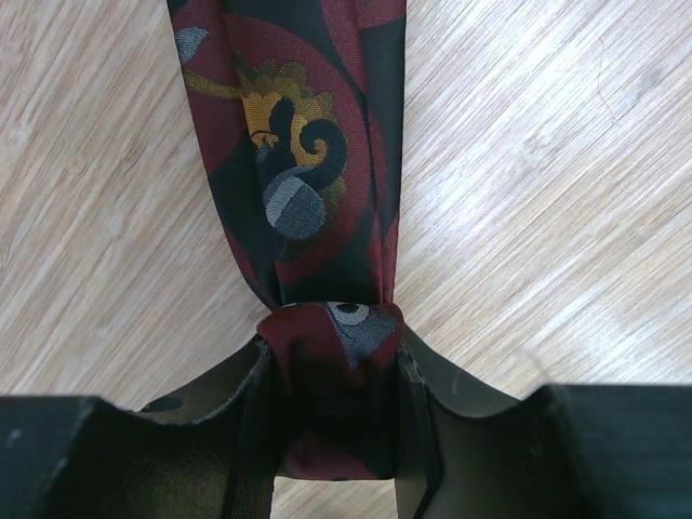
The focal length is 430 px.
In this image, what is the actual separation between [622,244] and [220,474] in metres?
0.14

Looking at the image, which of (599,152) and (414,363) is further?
(599,152)

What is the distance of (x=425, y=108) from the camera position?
12.1 centimetres

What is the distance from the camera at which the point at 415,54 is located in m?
0.12

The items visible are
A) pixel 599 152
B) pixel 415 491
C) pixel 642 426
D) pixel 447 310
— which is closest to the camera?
pixel 642 426

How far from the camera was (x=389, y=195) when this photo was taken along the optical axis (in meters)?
0.12

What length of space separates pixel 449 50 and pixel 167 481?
0.12m

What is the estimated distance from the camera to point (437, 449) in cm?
6.7

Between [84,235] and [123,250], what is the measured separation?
0.01m

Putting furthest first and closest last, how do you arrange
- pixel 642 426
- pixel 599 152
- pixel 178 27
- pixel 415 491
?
pixel 599 152
pixel 178 27
pixel 415 491
pixel 642 426

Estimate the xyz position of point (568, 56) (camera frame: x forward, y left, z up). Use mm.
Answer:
(116, -61, 57)

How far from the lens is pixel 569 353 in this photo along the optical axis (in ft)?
0.52

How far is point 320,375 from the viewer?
0.11 m

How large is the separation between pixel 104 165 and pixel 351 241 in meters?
0.08

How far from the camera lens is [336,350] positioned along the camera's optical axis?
11.0 cm

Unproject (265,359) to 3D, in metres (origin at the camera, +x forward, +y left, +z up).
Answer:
(0.102, 0.020, -0.024)

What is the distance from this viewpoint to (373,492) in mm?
192

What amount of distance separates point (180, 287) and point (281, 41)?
0.09m

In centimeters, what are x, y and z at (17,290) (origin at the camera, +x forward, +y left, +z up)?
(14.3, 11.2, -1.0)

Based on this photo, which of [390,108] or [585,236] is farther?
[585,236]

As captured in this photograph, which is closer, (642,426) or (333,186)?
(642,426)

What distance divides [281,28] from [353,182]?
0.136 feet

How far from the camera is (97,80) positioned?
0.378 ft
